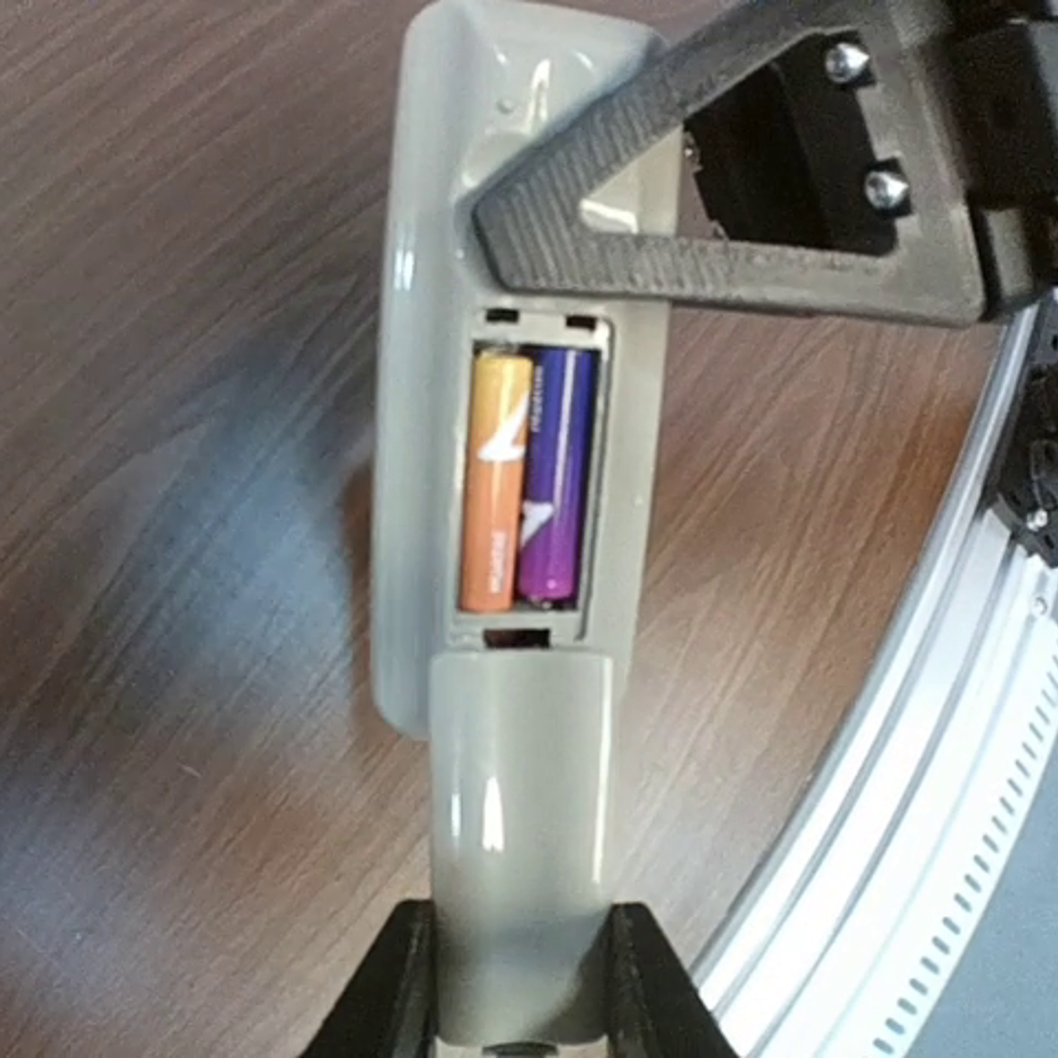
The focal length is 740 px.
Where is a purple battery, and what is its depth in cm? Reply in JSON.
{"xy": [565, 373], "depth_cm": 11.5}
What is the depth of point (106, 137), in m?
0.263
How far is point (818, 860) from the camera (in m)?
0.273
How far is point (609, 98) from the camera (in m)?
0.098
